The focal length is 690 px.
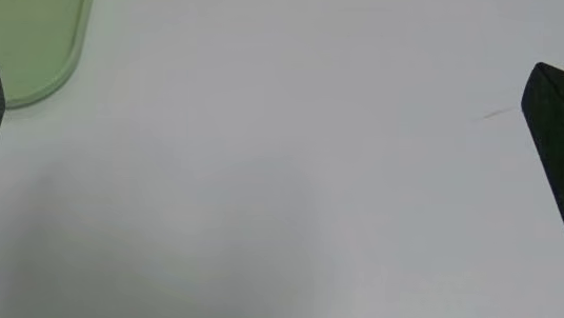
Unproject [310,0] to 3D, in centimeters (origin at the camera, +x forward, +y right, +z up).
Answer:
(35.0, 1.4, 8.1)

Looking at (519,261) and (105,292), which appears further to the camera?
(519,261)

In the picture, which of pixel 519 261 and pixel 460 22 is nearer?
pixel 519 261

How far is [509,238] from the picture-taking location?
0.996 feet

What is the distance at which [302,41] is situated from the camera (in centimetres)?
33.9

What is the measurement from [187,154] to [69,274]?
74 millimetres

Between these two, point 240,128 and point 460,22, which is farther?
point 460,22

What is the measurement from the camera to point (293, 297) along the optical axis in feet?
0.936

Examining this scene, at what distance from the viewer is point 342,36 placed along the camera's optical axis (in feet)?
1.122

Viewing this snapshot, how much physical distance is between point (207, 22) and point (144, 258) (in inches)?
4.91

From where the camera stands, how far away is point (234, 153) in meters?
0.310

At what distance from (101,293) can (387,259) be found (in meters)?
0.120

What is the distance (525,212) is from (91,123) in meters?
0.197

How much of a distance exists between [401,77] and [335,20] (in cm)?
4.5

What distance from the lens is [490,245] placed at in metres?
0.302

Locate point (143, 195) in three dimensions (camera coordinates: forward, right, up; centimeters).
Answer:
(29.8, -6.2, -1.6)

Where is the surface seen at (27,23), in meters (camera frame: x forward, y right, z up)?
(0.329, -0.129, 0.068)

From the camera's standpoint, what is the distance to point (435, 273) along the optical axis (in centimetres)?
29.5

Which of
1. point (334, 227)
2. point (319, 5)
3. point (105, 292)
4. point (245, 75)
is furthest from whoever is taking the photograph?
point (319, 5)

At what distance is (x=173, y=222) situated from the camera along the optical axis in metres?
0.294

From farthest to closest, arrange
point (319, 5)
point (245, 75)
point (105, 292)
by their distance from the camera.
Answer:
point (319, 5) > point (245, 75) > point (105, 292)

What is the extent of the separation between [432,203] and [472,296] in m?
0.042

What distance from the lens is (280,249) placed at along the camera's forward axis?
0.293 m
